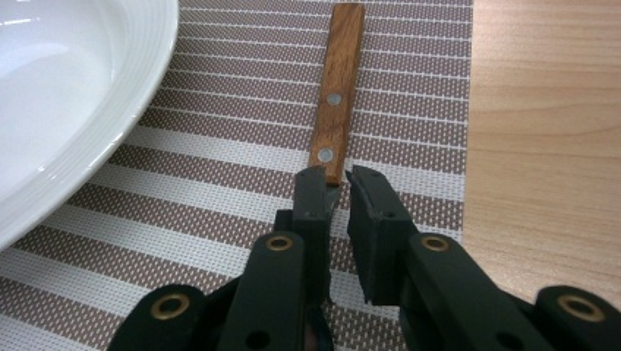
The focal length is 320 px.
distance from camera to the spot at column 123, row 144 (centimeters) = 15.2
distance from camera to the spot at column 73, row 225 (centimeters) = 13.4
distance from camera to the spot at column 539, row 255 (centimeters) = 10.6
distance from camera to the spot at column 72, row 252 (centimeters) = 12.8
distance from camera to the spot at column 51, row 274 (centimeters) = 12.5
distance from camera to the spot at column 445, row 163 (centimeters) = 12.5
